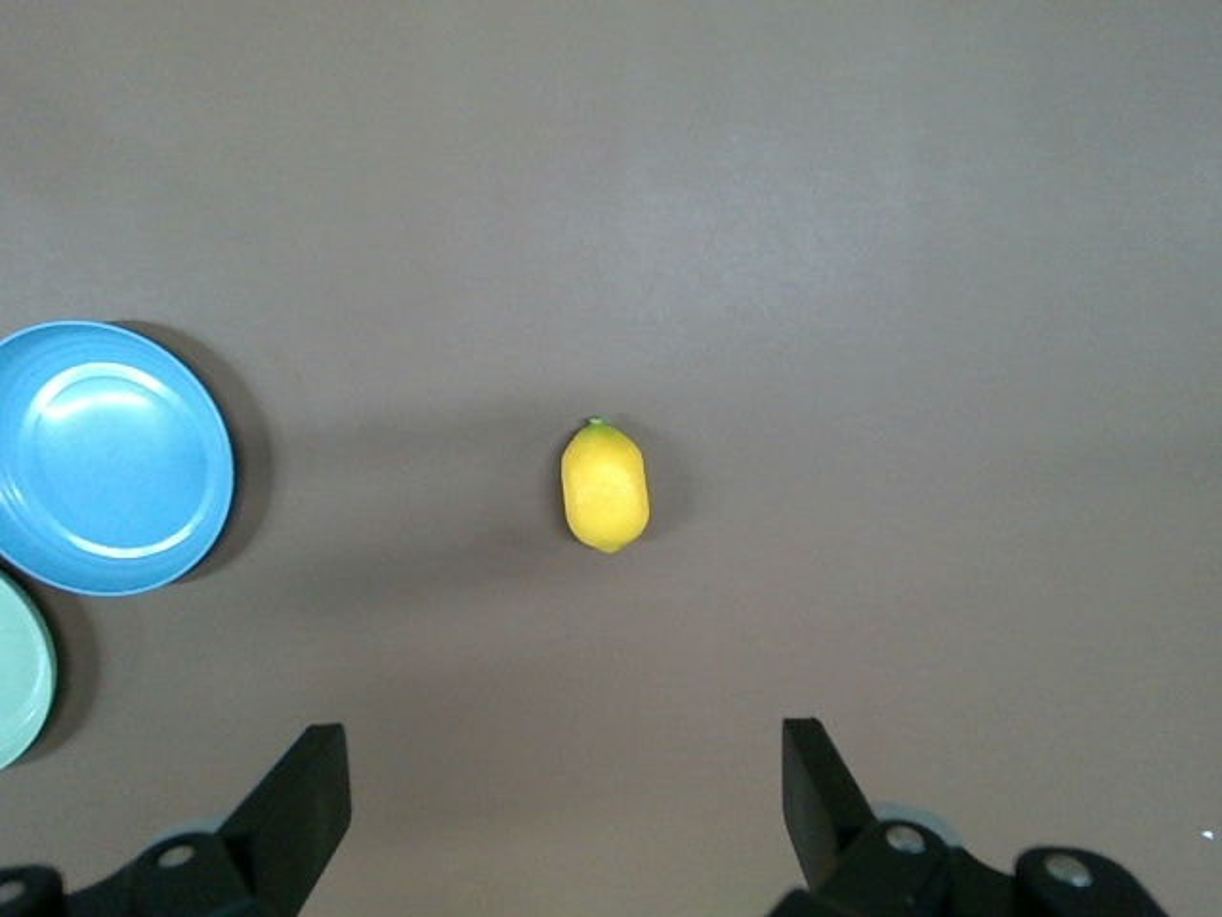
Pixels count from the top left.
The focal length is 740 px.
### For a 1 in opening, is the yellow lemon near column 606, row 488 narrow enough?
no

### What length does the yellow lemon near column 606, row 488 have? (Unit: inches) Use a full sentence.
Judging from the image, the yellow lemon near column 606, row 488 is about 3.6 in long.

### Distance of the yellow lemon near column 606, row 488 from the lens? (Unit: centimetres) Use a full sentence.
The camera sees the yellow lemon near column 606, row 488 at a depth of 48.0 cm.

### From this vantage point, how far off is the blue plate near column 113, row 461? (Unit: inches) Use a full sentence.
The blue plate near column 113, row 461 lies at roughly 20.9 in from the camera.

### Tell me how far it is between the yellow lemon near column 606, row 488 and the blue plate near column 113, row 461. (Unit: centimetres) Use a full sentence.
The blue plate near column 113, row 461 lies at a distance from the yellow lemon near column 606, row 488 of about 36.2 cm.

